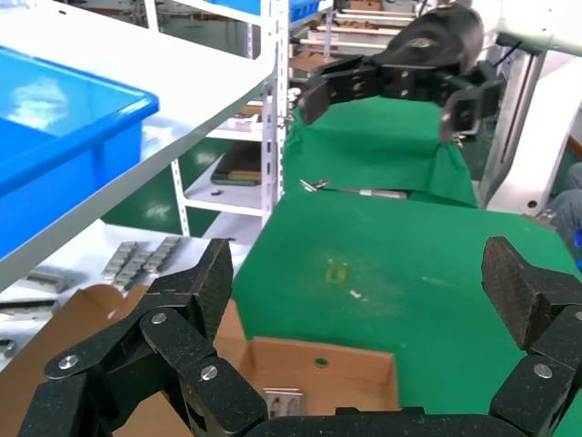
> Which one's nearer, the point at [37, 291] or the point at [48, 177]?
It's the point at [48, 177].
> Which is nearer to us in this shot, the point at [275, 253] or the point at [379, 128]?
I'd say the point at [275, 253].
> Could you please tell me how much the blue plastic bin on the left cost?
I can't tell what the bin cost from this photo.
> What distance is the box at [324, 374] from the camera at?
Maybe 48.8 centimetres.
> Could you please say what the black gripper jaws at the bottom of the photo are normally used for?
Grasping and holding objects
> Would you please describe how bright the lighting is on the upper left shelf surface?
The shelf surface there is very brightly lit and looks washed out to white.
